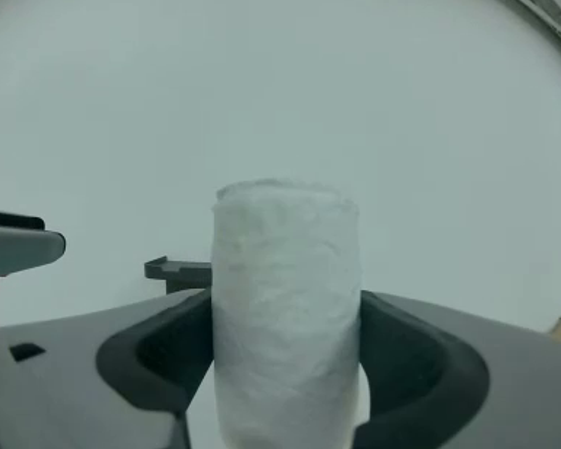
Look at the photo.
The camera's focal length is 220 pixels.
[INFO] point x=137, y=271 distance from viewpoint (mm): 389
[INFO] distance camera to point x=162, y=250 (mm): 393
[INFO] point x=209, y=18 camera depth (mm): 397
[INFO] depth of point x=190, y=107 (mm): 395
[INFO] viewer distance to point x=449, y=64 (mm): 462
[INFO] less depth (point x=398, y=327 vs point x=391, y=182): point x=398, y=327
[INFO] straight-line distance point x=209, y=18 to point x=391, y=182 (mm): 611
